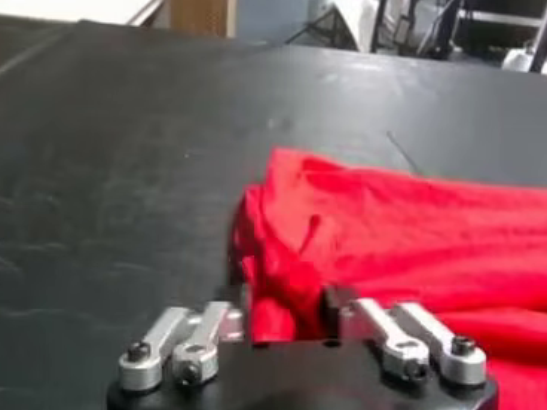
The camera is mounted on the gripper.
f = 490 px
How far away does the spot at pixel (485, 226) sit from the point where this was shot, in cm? 27.2
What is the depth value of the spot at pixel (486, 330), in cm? 23.3
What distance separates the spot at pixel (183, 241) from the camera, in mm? 256
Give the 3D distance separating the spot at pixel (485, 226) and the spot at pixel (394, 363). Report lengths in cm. 14.7
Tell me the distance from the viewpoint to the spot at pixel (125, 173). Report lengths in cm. 30.3
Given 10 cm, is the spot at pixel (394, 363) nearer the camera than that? Nope.
